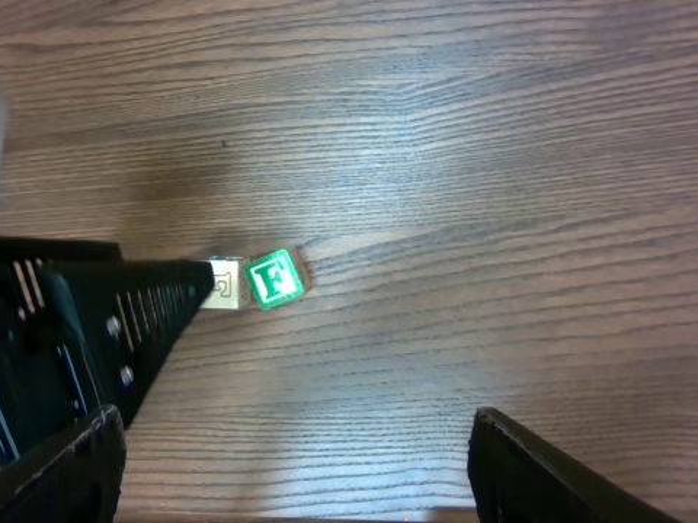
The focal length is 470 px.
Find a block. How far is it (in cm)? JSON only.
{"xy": [231, 297], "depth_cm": 29.4}
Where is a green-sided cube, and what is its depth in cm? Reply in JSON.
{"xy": [274, 276], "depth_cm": 28.6}
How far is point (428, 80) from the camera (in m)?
0.29
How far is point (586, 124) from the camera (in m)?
0.27
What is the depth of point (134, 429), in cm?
34.8
